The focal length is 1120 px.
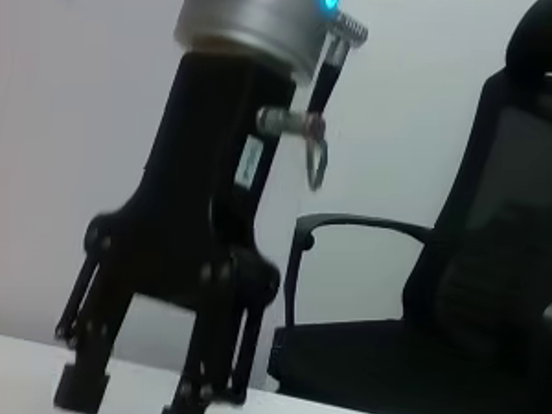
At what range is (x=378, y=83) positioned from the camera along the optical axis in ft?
8.786

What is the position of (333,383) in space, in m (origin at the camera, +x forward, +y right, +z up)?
(1.857, 0.097, -0.295)

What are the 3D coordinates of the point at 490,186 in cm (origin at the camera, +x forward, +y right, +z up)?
(231.7, 44.2, 4.1)

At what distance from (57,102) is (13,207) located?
3.37 inches

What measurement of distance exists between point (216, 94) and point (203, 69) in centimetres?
1.4

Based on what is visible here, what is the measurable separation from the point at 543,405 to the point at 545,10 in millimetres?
852

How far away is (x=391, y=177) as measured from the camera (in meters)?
2.719

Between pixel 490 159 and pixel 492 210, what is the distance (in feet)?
0.386

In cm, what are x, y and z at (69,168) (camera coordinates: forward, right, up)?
(83.0, -15.3, 2.8)

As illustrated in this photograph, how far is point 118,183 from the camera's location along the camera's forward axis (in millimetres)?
833

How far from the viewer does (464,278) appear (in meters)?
2.281

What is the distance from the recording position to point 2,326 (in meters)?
0.852

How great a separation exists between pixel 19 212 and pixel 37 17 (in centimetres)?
14.3

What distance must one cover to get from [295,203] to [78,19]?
0.206 metres

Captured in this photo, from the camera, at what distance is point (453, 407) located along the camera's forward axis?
1852 millimetres

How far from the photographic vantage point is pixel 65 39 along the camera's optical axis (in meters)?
0.815

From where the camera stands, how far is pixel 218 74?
480mm

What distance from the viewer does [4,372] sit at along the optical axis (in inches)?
28.93
